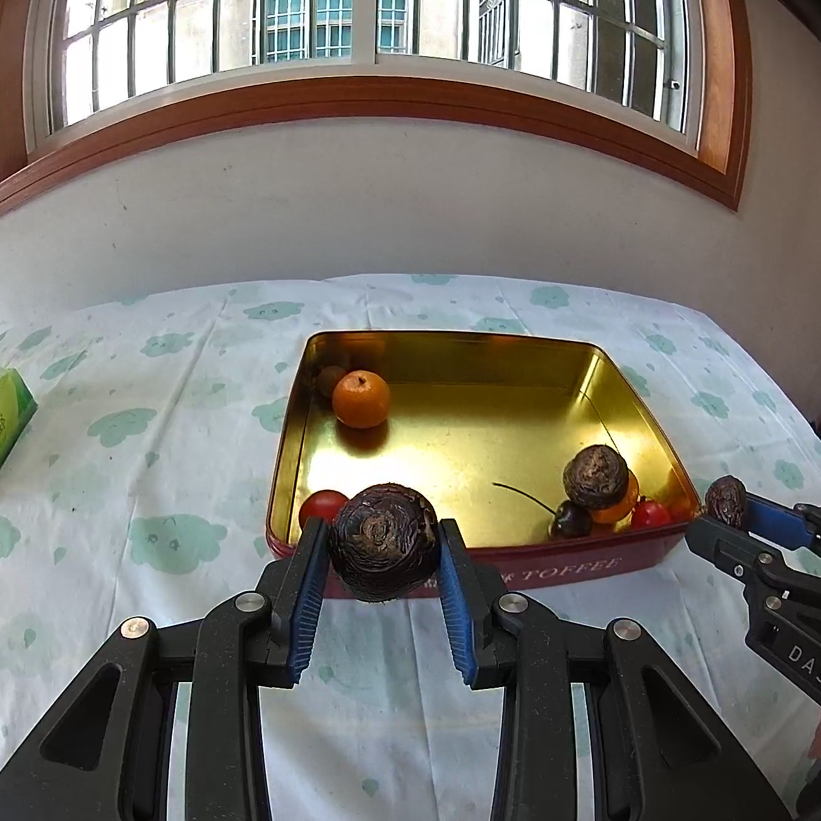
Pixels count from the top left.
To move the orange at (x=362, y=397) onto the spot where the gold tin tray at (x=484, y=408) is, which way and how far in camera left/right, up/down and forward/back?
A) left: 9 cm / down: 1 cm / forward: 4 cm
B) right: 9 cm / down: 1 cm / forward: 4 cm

B

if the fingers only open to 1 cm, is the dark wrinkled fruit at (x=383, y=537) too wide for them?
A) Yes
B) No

A

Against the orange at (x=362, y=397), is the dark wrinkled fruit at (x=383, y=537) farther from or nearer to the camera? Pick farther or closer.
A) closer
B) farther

A

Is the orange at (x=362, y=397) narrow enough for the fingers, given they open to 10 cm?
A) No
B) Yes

B

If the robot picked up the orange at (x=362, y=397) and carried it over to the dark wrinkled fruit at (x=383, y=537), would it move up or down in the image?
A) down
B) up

A

